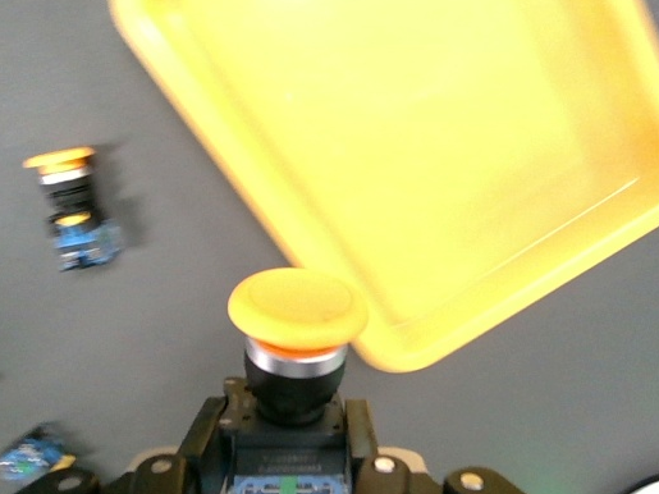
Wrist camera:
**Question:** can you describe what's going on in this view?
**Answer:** a dark gripper at the bottom is holding a push button with a yellow-orange mushroom cap, over a grey surface. a big yellow tray fills the upper right. a similar button lies on the left, and part of another blue-based item shows in the lower left corner.

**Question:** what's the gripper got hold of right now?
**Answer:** a mushroom-cap push button

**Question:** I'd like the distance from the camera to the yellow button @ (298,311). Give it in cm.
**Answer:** 14.2

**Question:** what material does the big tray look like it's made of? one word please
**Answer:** plastic

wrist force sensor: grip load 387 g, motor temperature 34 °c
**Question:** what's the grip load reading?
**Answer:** 387 g

